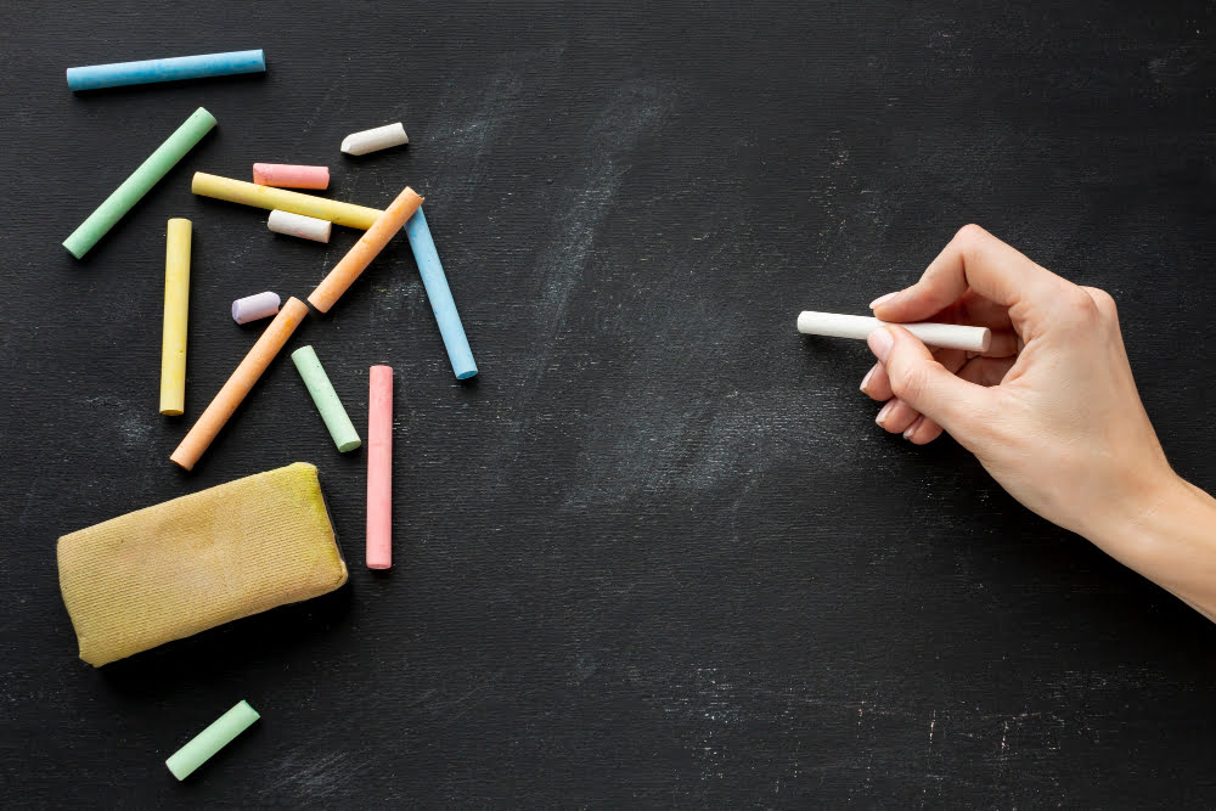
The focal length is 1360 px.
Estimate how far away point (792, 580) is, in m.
0.540
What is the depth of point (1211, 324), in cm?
56.6
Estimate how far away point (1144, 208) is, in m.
0.575
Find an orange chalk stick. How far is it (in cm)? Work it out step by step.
Position in the image: (240, 384)
Edge pixels: (179, 463), (300, 300)
Apparent size = sqrt((300 - 179)**2 + (463 - 300)**2) = 203 px
Actual size ~ 8.1 cm
Depth = focal length * actual size / apparent size = 1360 * 8.1 / 203 = 54.3 cm
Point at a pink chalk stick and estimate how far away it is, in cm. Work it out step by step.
Position in the image: (380, 468)
Edge pixels: (380, 366), (380, 568)
Apparent size = 568 - 366 = 202 px
Actual size ~ 8.0 cm
Depth = focal length * actual size / apparent size = 1360 * 8.0 / 202 = 53.9 cm
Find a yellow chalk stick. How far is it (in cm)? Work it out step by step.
Position in the image: (175, 320)
Edge pixels: (170, 415), (178, 218)
Apparent size = sqrt((178 - 170)**2 + (415 - 218)**2) = 197 px
Actual size ~ 7.9 cm
Depth = focal length * actual size / apparent size = 1360 * 7.9 / 197 = 54.5 cm
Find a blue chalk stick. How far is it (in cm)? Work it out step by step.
Position in the image: (168, 68)
Edge pixels: (68, 80), (265, 58)
Apparent size = sqrt((265 - 68)**2 + (80 - 58)**2) = 198 px
Actual size ~ 8.3 cm
Depth = focal length * actual size / apparent size = 1360 * 8.3 / 198 = 57.0 cm
